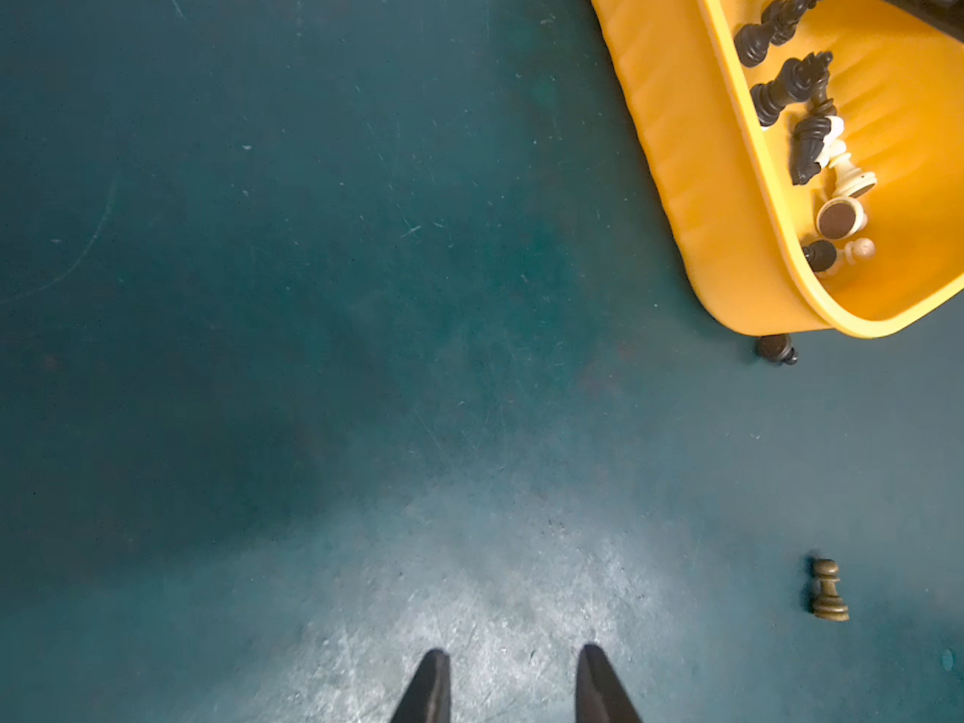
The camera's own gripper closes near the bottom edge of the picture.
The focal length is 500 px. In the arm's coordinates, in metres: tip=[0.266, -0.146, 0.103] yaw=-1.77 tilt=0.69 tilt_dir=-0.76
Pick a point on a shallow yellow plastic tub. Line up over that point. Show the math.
Shallow yellow plastic tub: pixel (904, 86)
Going straight down, the gripper lands at: (409, 581)
Error right in the picture ≈ 0.240 m
Error up in the picture ≈ 0.218 m
Picture right, in the arm's axes = (cos(yaw), sin(yaw)) = (cos(-1.77), sin(-1.77)) = (-0.198, -0.980)
Picture up, in the arm's axes = (-sin(yaw), cos(yaw)) = (0.980, -0.198)
Move = error right * picture right + error up * picture up = 0.240 * (-0.198, -0.980) + 0.218 * (0.980, -0.198) = (0.166, -0.278) m
Goal = tip + move = (0.266, -0.146) + (0.166, -0.278) = (0.432, -0.424) m
Length of the move = sqrt(0.166^2 + (-0.278)^2) = 0.324 m
Lined up before moving (within 0.02 m)? 0.324 >= 0.02, so no
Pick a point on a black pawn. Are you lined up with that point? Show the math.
Black pawn: pixel (815, 126)
Going straight down, the gripper lands at: (409, 581)
Error right in the picture ≈ 0.209 m
Error up in the picture ≈ 0.206 m
Picture right, in the arm's axes = (cos(yaw), sin(yaw)) = (cos(-1.77), sin(-1.77)) = (-0.198, -0.980)
Picture up, in the arm's axes = (-sin(yaw), cos(yaw)) = (0.980, -0.198)
Move = error right * picture right + error up * picture up = 0.209 * (-0.198, -0.980) + 0.206 * (0.980, -0.198) = (0.160, -0.246) m
Goal = tip + move = (0.266, -0.146) + (0.160, -0.246) = (0.426, -0.392) m
Length of the move = sqrt(0.160^2 + (-0.246)^2) = 0.293 m
Lined up (within 0.02 m)? 0.293 >= 0.02, so no
